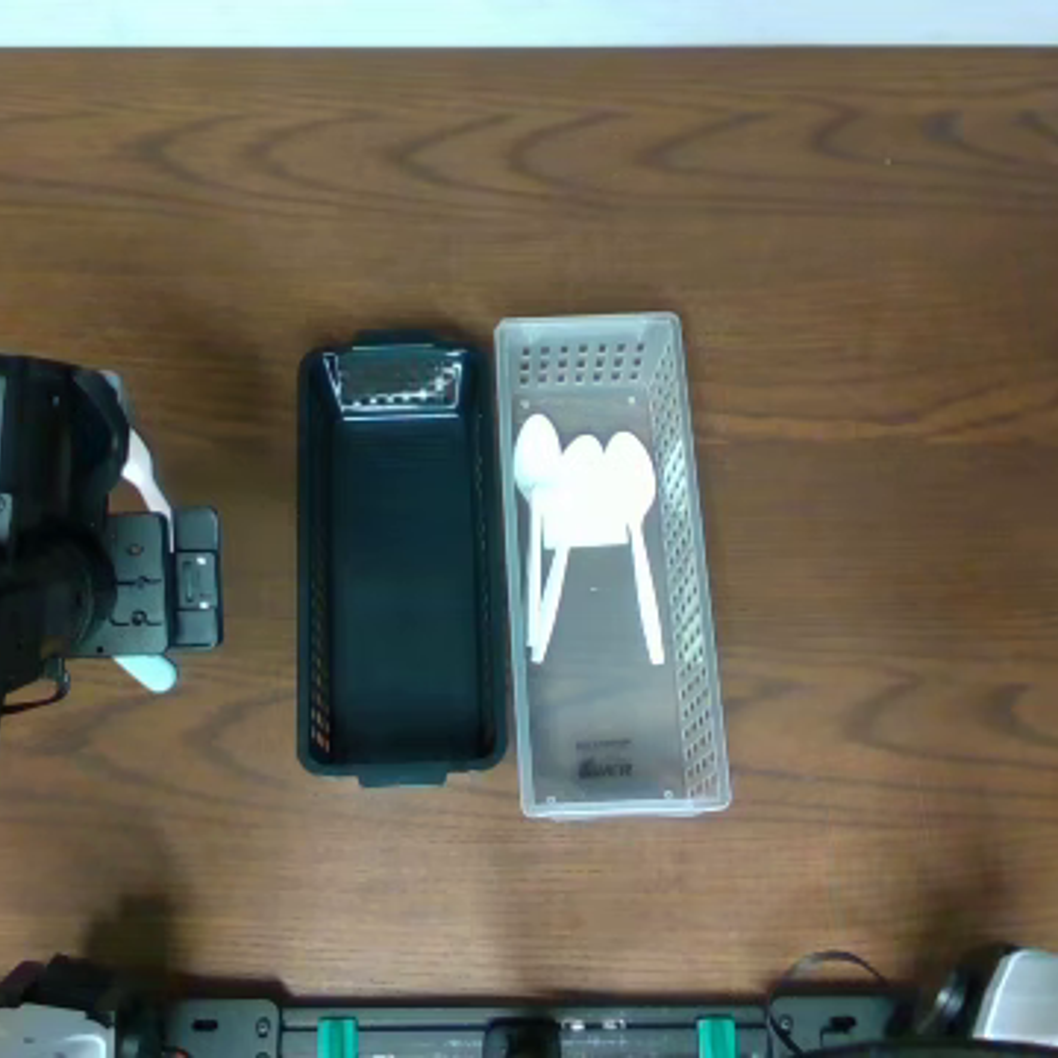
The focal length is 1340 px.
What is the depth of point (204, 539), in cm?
62.1
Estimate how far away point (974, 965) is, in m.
0.73
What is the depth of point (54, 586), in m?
0.52
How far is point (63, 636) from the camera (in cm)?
53.9
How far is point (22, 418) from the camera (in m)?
0.49
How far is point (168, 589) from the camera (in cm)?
59.7
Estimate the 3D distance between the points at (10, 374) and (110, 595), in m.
0.14
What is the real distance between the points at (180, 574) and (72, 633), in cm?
7.7
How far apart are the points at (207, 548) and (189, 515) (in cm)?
1.7
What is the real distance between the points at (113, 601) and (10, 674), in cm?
14.1
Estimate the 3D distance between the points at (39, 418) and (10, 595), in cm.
8.2
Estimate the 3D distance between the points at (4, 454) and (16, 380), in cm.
2.7
